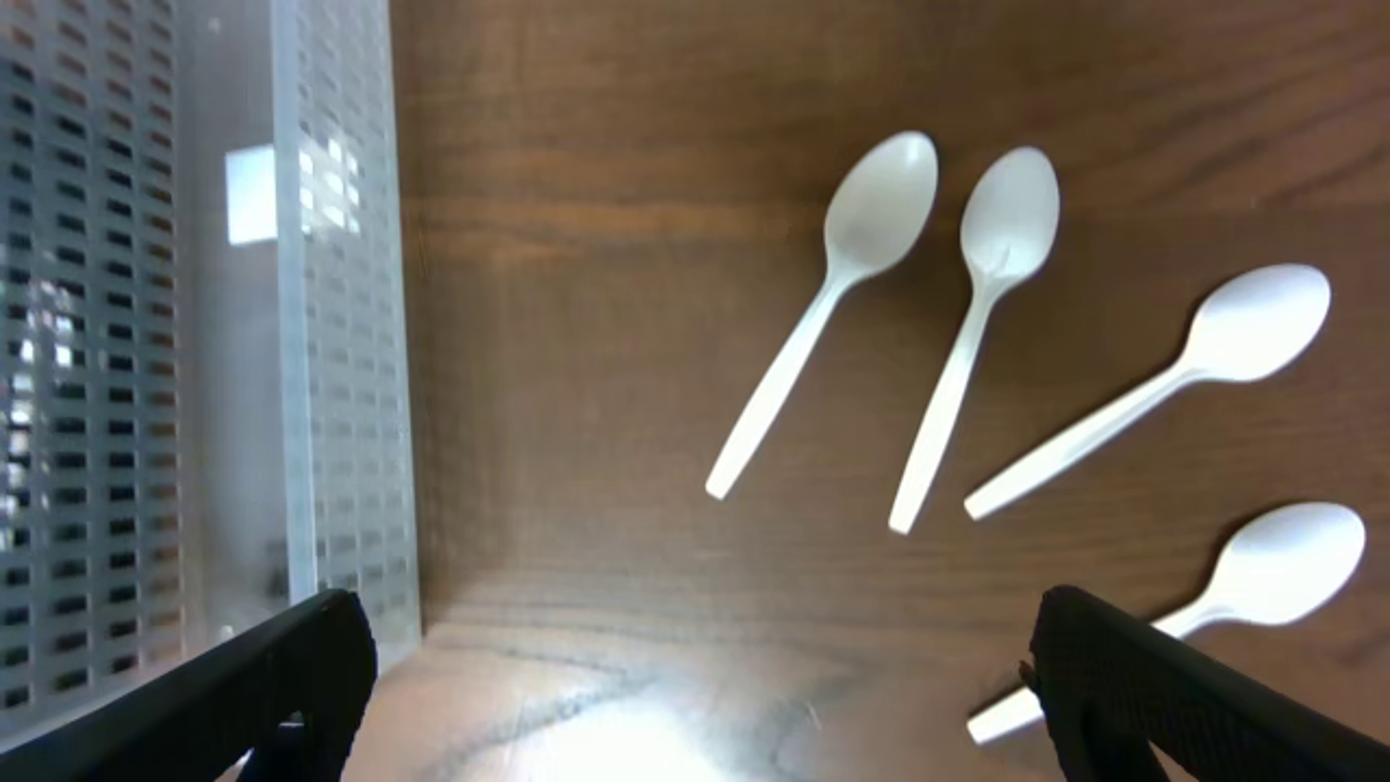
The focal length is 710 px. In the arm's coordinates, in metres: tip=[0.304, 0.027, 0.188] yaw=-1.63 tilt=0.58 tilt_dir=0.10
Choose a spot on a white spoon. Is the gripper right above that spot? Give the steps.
White spoon: at (880, 205)
Where the gripper would land: (742, 540)
Error right in the picture ~ 0.057 m
Error up in the picture ~ 0.136 m
Picture right, in the arm's axes = (cos(yaw), sin(yaw)) = (cos(-1.63), sin(-1.63)) = (-0.059, -0.998)
Picture up, in the arm's axes = (-sin(yaw), cos(yaw)) = (0.998, -0.059)
Move = error right * picture right + error up * picture up = 0.057 * (-0.059, -0.998) + 0.136 * (0.998, -0.059) = (0.132, -0.065) m
Goal = tip + move = (0.304, 0.027) + (0.132, -0.065) = (0.436, -0.038) m
Distance to move = sqrt(0.132**2 + (-0.065)**2) = 0.147 m
Lined up (within 0.02 m)? 0.147 >= 0.02, so no
